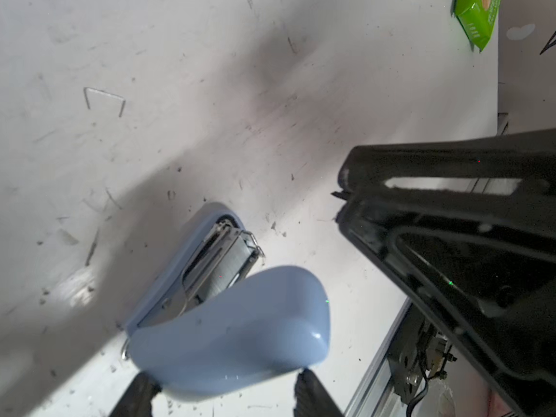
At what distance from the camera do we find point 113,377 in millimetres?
105

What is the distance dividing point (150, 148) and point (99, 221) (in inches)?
1.09

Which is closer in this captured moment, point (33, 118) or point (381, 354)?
point (33, 118)

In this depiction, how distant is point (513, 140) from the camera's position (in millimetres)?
115

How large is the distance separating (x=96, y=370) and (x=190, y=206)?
0.06 m

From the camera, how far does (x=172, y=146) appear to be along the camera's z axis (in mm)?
110

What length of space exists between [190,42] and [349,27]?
112 millimetres

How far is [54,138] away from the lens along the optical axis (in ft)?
0.26

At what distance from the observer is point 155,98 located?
102 millimetres

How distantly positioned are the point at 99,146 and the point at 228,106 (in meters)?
0.05

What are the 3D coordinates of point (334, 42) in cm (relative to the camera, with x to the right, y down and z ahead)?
(2.8, -8.3, 17.8)

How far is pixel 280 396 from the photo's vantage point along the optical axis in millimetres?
185

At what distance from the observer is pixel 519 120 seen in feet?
1.74

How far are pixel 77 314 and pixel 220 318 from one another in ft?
0.15

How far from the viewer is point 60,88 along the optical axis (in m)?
0.08

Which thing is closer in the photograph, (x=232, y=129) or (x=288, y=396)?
(x=232, y=129)

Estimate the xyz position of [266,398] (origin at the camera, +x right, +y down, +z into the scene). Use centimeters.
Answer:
(-0.7, 9.3, 17.5)

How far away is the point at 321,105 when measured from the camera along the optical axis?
176 millimetres

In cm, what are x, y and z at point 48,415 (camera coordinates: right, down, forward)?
(-7.0, 5.9, 9.0)

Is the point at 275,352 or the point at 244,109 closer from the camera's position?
the point at 275,352

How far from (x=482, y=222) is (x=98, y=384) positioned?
12.3 cm

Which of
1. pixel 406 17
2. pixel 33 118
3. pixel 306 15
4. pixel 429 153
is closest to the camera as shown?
pixel 33 118

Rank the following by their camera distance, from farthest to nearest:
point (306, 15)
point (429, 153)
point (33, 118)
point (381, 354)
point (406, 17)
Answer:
point (381, 354), point (406, 17), point (306, 15), point (429, 153), point (33, 118)
